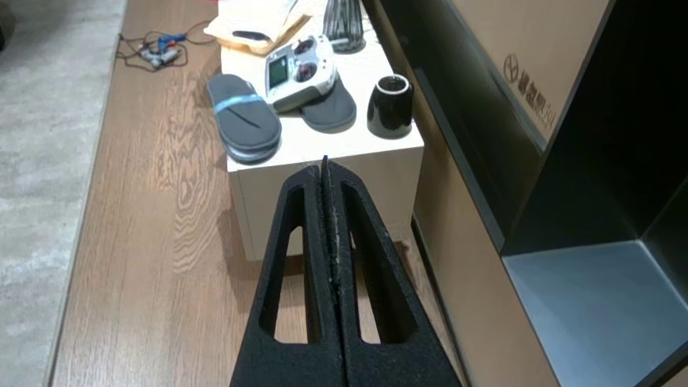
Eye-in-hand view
Straight-line distance, the floor near [152, 263] to point [92, 49]: 1.10 m.
Straight-line distance, point [538, 296] to point [398, 15]: 0.76 m.
Straight-line distance, point [173, 115] to point [588, 187]: 1.27 m.
Straight-line distance, point [244, 21] to point [554, 367]: 0.94 m.
The floor near [152, 263] appears at a camera distance of 1.25 m.
The camera sees point [398, 15] at a depth of 1.27 m.
Along the camera's viewing axis, point [554, 367] is 0.74 m out.
